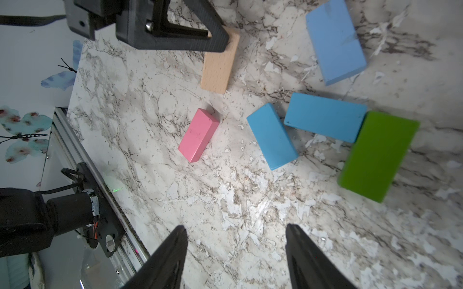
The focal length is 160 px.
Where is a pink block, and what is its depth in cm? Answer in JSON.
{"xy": [199, 135], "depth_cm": 20.1}
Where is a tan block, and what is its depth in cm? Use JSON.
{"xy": [219, 65], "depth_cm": 16.0}
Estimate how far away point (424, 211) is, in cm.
12.1
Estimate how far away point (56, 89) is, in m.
0.43
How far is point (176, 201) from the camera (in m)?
0.24
